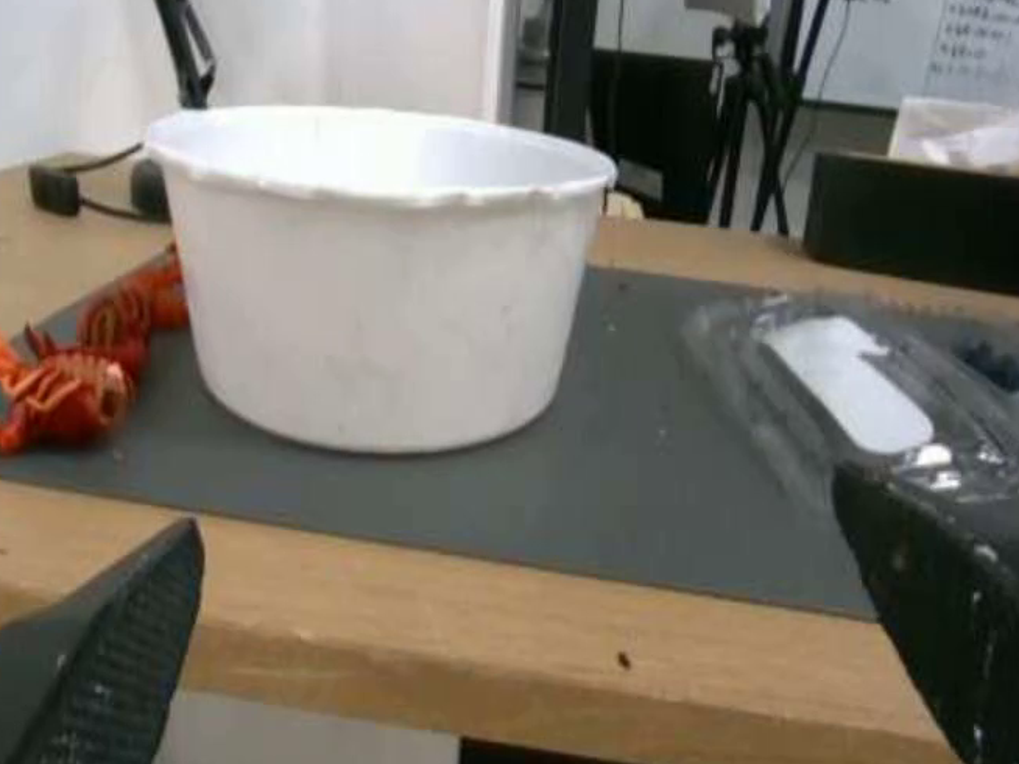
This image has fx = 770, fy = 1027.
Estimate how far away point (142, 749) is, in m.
0.10
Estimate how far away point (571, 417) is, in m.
0.38
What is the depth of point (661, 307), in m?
0.55
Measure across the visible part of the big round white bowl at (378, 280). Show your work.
Physical span ≈ 17.3 cm
Opposite edges: (183, 268), (577, 294)
Span in the image = √((577 − 183)² + (294 − 268)²) = 395 px
